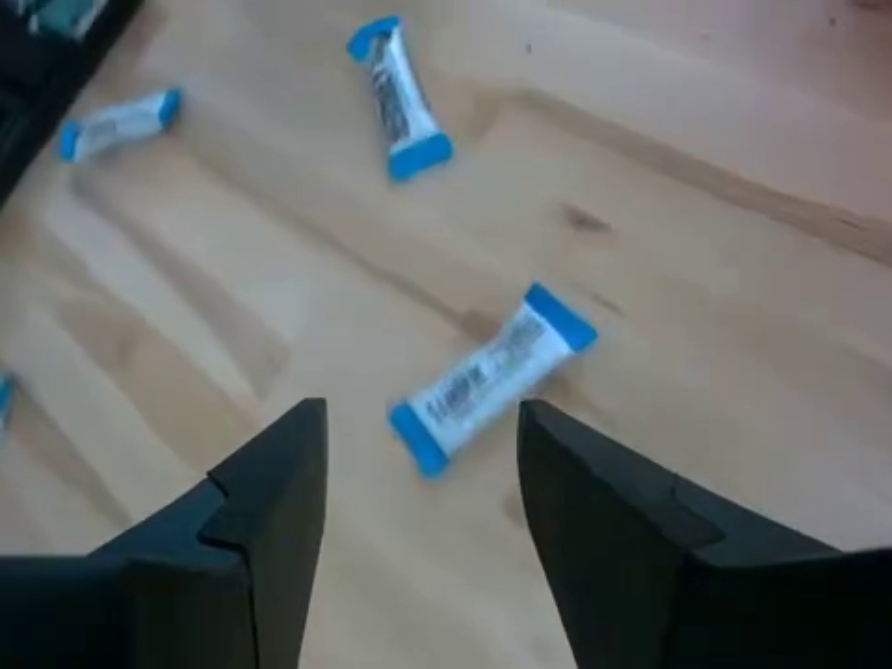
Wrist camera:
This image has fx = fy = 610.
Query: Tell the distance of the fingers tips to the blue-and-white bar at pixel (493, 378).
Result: approx 158 millimetres
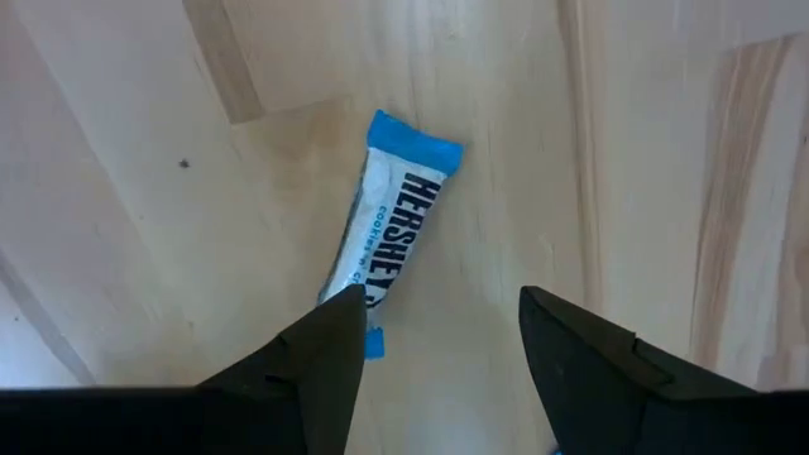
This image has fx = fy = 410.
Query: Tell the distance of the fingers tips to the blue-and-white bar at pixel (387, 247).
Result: approx 39 millimetres
